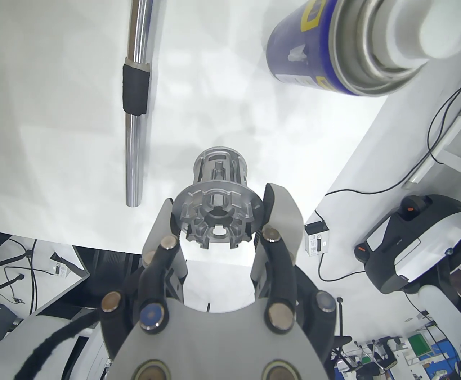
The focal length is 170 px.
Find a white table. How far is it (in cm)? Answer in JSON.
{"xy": [54, 90], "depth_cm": 13.6}
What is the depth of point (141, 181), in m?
0.19
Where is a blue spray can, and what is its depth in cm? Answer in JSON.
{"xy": [324, 47], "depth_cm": 6.0}
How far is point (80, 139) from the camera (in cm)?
16.3
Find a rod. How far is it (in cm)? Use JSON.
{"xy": [134, 108], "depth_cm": 13.5}
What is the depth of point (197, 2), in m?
0.11
